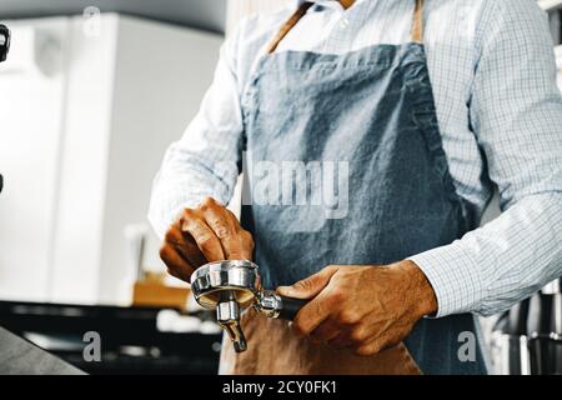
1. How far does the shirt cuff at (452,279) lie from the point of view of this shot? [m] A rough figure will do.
1.49 m
